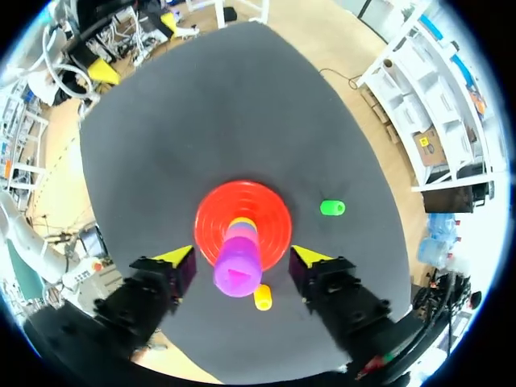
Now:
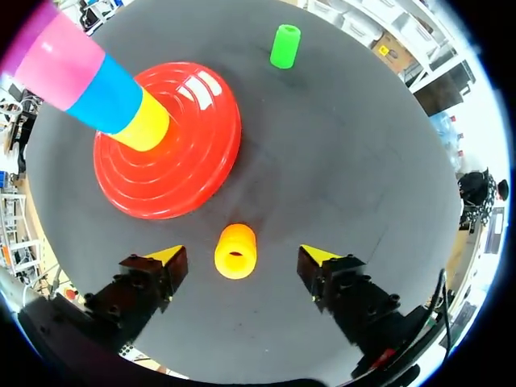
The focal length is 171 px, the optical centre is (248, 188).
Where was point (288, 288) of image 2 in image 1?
[274, 316]
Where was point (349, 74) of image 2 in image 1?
[361, 224]
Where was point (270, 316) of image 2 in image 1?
[260, 326]
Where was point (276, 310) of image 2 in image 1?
[264, 324]
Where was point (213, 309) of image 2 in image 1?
[235, 316]
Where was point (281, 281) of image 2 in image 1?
[273, 313]
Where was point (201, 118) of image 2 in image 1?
[275, 244]
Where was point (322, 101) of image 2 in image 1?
[334, 243]
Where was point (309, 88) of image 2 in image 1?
[332, 233]
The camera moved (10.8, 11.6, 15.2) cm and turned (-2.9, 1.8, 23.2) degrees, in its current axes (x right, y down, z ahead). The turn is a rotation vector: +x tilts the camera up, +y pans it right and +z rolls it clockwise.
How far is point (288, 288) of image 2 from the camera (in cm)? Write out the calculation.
Match in image 1: (274, 316)
Lens distortion: too large to triangulate
Estimated depth ≈ 15.2 cm
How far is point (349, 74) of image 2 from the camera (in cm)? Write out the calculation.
Match in image 1: (361, 224)
Lens distortion: too large to triangulate
Estimated depth ≈ 16.1 cm
